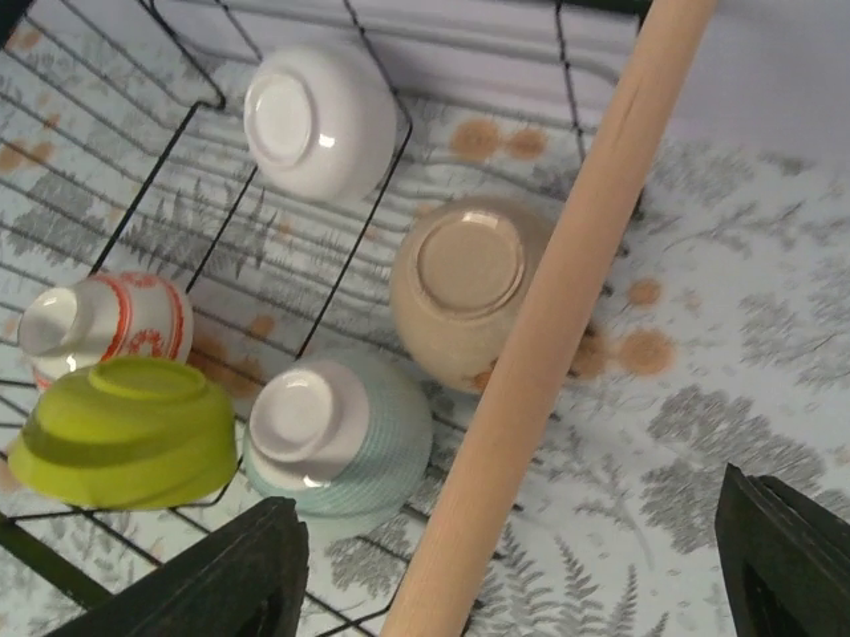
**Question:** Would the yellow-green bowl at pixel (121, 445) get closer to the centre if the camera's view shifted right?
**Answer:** No

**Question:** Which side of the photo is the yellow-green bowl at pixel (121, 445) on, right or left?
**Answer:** Left

